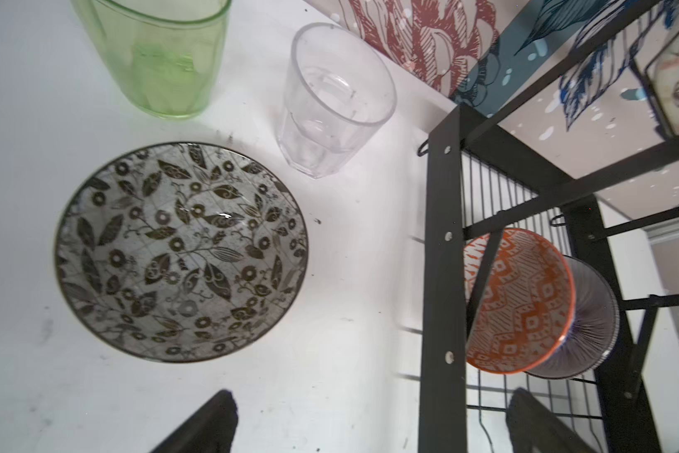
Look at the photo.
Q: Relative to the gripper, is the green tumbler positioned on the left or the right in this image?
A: Left
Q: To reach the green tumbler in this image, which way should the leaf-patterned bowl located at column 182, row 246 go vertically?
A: Up
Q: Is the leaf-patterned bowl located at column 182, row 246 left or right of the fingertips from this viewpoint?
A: Left
